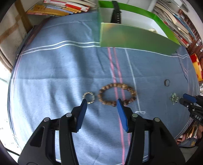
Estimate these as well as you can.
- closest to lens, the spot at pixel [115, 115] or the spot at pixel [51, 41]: The spot at pixel [115, 115].
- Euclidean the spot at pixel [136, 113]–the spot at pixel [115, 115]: 4.7 centimetres.
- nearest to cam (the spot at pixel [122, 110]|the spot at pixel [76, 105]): The spot at pixel [122, 110].
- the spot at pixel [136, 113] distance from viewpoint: 14.1 centimetres.
